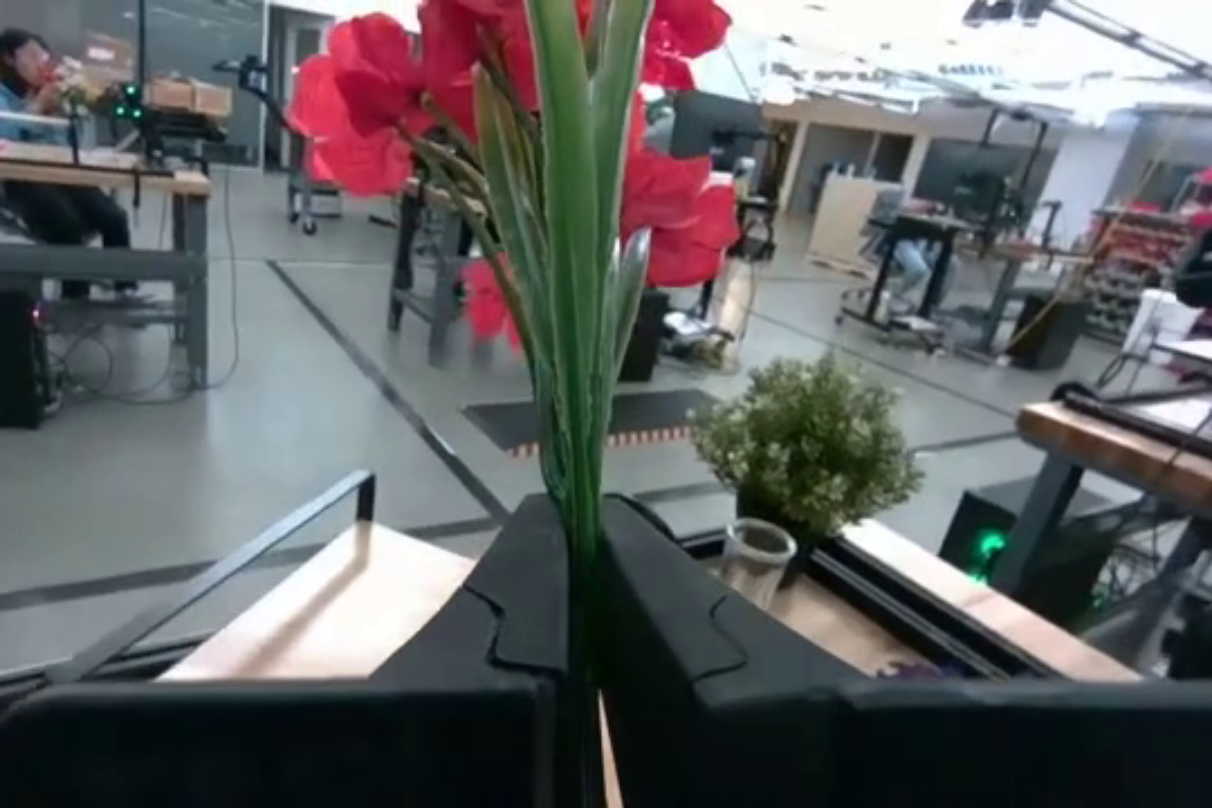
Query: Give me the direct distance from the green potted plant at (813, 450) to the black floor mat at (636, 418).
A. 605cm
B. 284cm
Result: B
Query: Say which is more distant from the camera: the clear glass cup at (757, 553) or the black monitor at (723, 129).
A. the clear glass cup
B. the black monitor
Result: B
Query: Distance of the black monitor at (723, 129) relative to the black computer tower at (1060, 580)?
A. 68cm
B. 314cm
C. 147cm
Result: B
